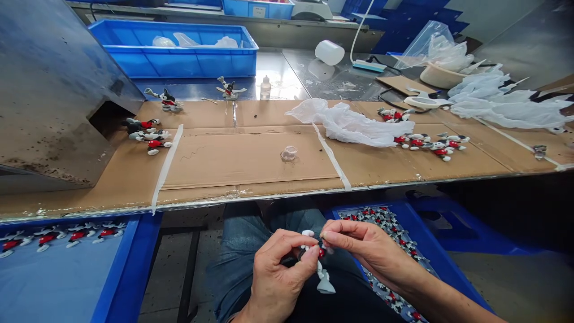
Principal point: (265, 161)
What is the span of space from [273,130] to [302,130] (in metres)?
0.084

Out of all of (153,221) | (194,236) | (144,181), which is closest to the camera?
(144,181)

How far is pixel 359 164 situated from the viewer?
1.123 feet

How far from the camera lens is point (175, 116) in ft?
1.329

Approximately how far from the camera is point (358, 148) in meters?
0.376

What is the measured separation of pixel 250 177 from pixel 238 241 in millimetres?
273

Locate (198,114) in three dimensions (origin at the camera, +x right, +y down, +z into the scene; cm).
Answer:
(-19.7, -18.4, 41.5)

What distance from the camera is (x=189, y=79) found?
55.1 cm

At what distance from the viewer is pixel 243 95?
1.676 ft

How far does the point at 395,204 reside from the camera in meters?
0.751

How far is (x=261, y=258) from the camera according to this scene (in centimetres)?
17.2

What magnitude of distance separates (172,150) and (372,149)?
512mm

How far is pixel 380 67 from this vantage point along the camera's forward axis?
0.726m

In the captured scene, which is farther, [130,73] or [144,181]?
[130,73]

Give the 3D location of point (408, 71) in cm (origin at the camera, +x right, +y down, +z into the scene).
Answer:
(81.9, -68.1, 79.8)

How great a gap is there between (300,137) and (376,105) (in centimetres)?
41.5

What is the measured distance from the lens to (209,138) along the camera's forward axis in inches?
14.07

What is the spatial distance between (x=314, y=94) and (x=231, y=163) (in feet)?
1.601

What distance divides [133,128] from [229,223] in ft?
1.438

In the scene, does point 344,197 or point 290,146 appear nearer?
point 290,146

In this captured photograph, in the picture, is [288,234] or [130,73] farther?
[130,73]

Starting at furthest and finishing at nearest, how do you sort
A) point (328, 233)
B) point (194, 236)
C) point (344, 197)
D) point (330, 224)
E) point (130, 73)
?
point (344, 197) → point (194, 236) → point (130, 73) → point (330, 224) → point (328, 233)

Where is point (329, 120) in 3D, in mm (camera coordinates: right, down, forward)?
(162, -138, 356)
